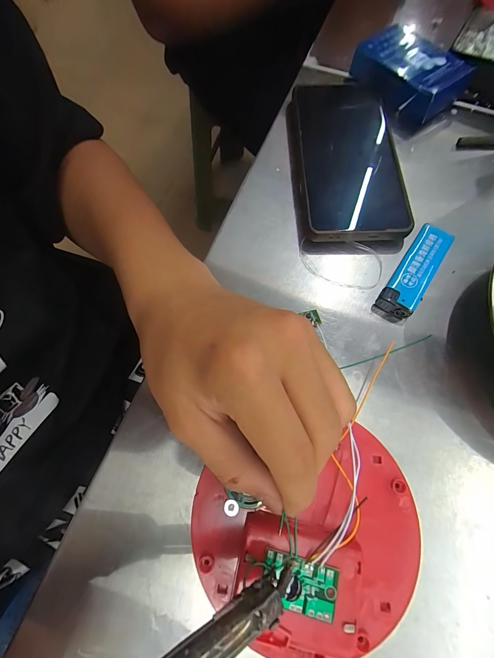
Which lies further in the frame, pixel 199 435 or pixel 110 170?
pixel 110 170

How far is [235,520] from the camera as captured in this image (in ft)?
0.540

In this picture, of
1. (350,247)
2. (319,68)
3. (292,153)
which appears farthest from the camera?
(319,68)

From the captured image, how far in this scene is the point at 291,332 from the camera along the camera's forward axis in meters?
0.122

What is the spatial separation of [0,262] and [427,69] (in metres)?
0.380

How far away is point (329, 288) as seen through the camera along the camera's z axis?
221 mm

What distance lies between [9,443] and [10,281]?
123mm

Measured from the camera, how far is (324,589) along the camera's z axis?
0.462ft

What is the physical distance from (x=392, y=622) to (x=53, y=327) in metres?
0.304

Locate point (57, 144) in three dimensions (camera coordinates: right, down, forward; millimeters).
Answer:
(-154, -150, 242)

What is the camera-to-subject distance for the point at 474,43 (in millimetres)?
271

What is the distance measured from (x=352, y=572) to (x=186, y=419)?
0.362ft

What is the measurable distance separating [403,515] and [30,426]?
0.867 feet

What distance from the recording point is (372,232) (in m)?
0.213

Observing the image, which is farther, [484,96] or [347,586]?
[484,96]

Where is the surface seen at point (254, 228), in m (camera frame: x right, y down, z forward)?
(0.006, -0.079, 0.235)

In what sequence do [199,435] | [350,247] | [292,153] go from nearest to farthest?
[199,435] → [350,247] → [292,153]

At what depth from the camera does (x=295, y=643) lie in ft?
0.451

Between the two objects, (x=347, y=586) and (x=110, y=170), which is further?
(x=110, y=170)

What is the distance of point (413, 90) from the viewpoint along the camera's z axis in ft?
0.814

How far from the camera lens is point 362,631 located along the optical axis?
148 millimetres

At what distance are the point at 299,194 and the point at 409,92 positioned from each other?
0.132 meters

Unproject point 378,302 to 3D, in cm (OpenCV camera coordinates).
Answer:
(9.0, -1.8, 20.4)
